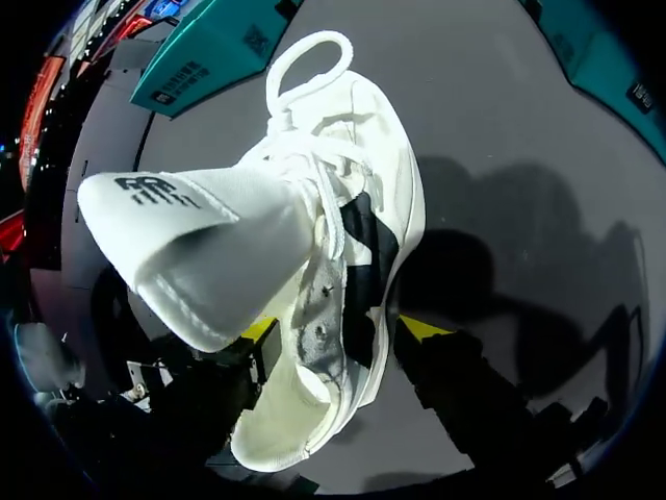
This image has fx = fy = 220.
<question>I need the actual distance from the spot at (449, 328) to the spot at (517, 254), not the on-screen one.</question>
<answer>approximately 3 inches</answer>
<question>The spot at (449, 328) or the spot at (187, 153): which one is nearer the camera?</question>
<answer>the spot at (449, 328)</answer>
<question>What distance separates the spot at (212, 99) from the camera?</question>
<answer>approximately 12 inches</answer>
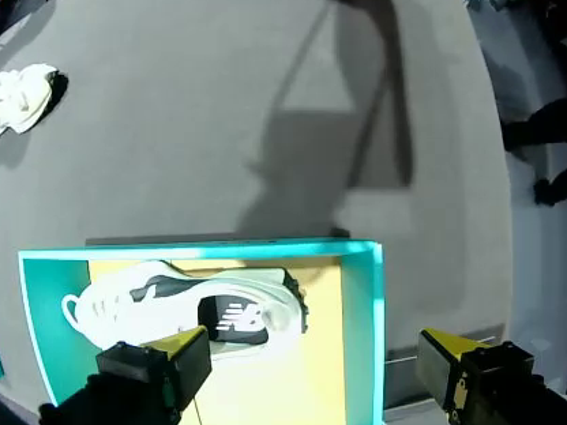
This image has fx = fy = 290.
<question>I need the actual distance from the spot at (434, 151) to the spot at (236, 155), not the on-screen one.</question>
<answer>approximately 10 inches</answer>
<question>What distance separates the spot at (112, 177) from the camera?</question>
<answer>approximately 14 inches</answer>
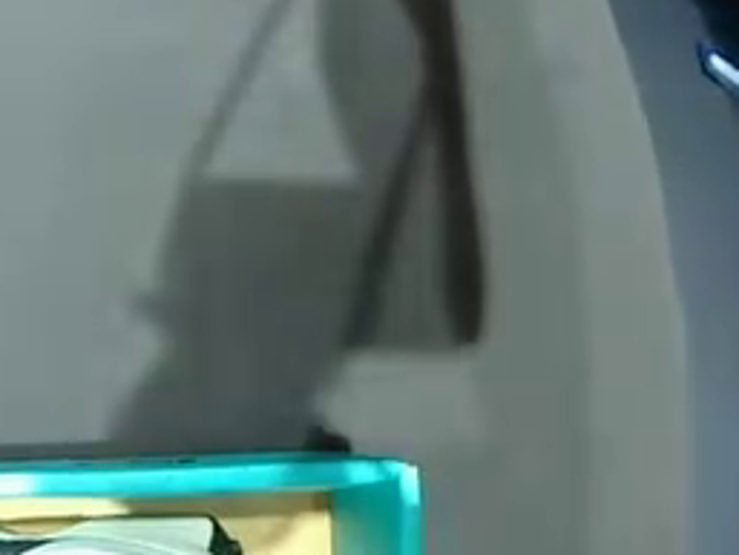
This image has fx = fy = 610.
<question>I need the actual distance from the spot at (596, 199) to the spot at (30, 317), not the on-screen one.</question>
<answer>approximately 16 inches</answer>
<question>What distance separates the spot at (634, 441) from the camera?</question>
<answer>approximately 16 inches</answer>
